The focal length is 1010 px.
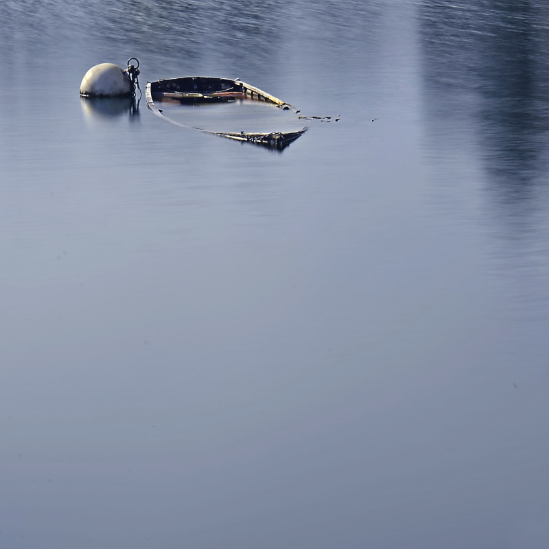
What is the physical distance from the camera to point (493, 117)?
171 ft

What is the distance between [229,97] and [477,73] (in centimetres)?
2009

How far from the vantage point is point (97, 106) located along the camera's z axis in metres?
59.3

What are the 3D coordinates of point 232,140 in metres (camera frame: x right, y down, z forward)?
(-1.89, -6.12, 46.12)

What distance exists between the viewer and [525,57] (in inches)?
2985

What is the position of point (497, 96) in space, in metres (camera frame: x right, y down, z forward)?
(13.01, -10.41, 59.12)

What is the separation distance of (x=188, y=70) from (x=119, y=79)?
12.6 m

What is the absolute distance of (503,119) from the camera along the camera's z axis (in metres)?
51.7

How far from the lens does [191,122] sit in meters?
51.7

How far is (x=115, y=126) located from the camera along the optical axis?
5219cm

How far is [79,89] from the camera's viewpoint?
64.2 meters

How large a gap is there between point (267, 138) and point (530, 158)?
450 inches

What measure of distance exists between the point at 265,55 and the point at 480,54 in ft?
55.0

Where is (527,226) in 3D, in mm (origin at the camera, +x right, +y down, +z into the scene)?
(7975, -1526, 31906)

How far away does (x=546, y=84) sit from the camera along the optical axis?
63031 mm

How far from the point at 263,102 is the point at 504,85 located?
54.3ft

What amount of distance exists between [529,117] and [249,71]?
82.0 feet

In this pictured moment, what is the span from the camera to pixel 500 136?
46.8m
